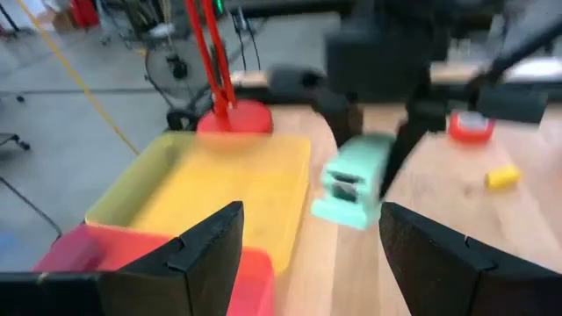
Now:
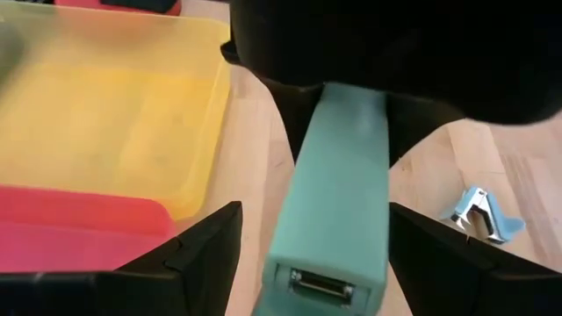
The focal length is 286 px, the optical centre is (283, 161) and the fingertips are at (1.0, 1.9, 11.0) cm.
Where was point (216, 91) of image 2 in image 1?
[299, 184]
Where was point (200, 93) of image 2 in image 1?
[287, 186]
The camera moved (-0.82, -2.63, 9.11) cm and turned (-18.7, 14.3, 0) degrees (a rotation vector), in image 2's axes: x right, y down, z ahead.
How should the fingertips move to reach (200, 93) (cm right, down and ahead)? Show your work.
Match in image 1: (287, 186)
Lens distortion: small, but there's too little parallax to triangulate reliably
Depth by eye ≈ 31.4 cm
Right of the camera = (x - centre x) · depth / focal length = (200 - 283) · 31.4 / 286 = -9.1 cm
Down from the camera = (y - centre y) · depth / focal length = (93 - 161) · 31.4 / 286 = -7.5 cm
From the fingertips = (right, down, depth) - fingertips = (-9.1, -7.5, 31.4) - (1.0, 1.9, 11.0) = (-10.1, -9.4, 20.4) cm
Between the fingers? no
